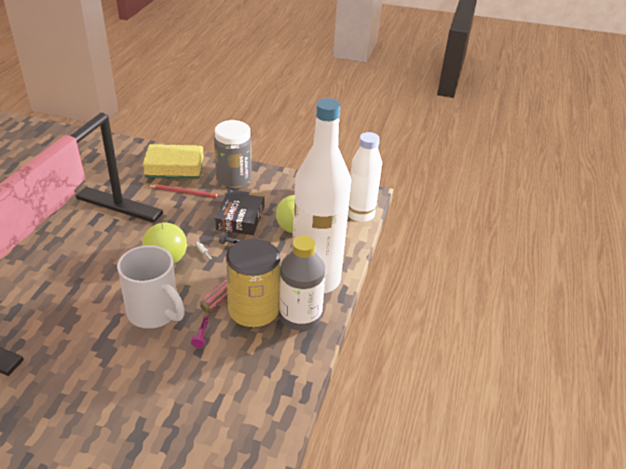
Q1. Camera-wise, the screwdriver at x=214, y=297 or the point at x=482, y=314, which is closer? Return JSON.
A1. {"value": "screwdriver at x=214, y=297"}

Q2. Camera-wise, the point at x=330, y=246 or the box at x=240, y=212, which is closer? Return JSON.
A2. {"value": "point at x=330, y=246"}

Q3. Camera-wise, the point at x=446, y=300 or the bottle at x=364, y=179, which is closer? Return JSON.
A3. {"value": "bottle at x=364, y=179"}

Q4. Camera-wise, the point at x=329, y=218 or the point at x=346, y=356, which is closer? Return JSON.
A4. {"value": "point at x=329, y=218"}

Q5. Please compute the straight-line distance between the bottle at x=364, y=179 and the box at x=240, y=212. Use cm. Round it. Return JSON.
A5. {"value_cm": 21}

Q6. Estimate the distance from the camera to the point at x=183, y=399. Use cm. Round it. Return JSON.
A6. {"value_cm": 83}

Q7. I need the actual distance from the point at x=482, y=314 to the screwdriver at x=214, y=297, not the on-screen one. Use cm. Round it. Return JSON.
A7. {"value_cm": 147}

